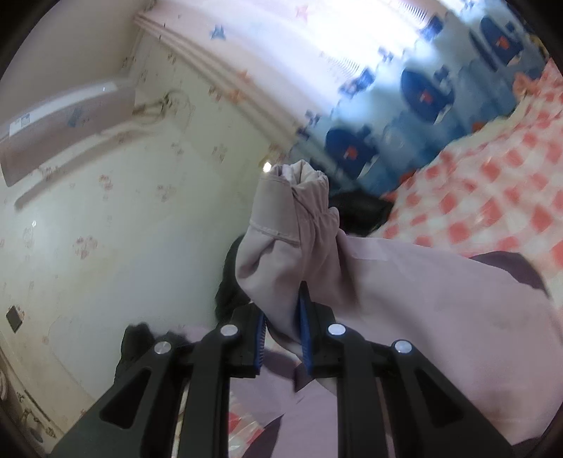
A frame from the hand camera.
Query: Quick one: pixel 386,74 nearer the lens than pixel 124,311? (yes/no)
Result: Yes
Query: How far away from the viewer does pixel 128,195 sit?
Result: Depth: 854 mm.
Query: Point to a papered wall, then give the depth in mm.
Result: 116,218, 773 mm
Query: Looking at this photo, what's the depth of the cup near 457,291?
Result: This photo doesn't show any cup.
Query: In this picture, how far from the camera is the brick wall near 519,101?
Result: The camera can't see the brick wall from here.
